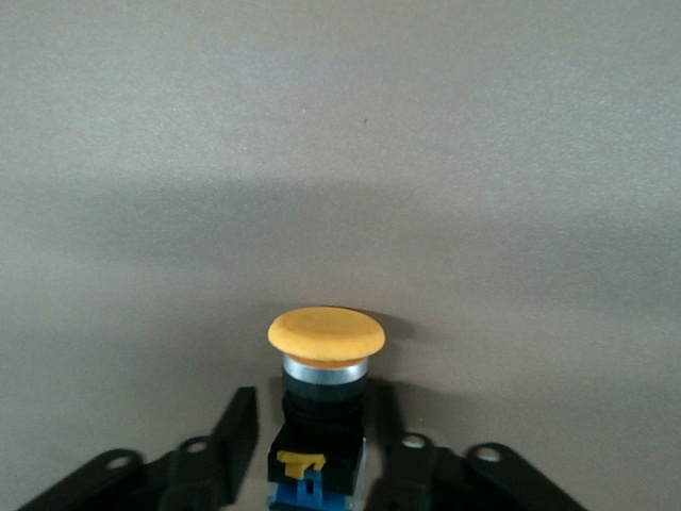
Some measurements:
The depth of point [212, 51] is 15 centimeters.
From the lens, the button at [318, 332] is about 13 centimeters away.
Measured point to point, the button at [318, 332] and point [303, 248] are 3 centimeters apart.
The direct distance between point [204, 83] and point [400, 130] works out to 7 centimeters.
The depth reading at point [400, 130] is 14 centimeters.
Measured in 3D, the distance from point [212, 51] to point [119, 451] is 13 centimeters.
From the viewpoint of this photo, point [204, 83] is 15 centimeters away.
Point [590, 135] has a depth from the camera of 13 centimeters.
